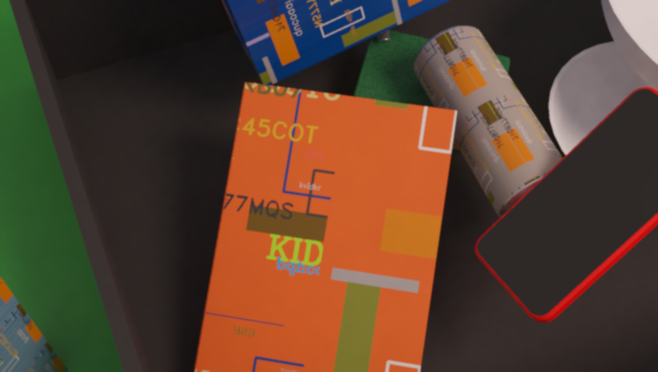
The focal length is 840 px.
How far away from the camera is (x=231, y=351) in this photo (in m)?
0.512

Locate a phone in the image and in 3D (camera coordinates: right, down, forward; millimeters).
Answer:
(580,212), at (144, 15, 483)

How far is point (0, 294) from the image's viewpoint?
0.411 metres

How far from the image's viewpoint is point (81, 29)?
23.81 inches

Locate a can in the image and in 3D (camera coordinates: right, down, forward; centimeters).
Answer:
[486,115], at (10.0, -4.5, 53.6)

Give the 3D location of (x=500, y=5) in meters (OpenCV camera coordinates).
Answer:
(0.142, -0.149, 0.699)

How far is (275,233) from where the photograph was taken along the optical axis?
520 mm

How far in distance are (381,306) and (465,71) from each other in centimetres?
16.4

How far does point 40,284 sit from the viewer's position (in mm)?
562

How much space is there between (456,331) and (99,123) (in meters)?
0.298

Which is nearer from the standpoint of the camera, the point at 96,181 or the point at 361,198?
the point at 361,198

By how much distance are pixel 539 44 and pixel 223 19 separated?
0.253 metres

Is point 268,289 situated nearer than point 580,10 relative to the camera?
Yes

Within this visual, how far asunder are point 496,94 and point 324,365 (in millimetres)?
202

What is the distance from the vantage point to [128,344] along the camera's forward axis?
423 millimetres

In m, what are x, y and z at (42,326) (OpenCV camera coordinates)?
(-0.186, 0.091, 0.548)

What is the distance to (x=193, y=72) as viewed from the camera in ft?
2.132

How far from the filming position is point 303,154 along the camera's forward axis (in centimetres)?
52.5

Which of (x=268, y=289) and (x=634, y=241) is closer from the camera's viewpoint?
(x=634, y=241)
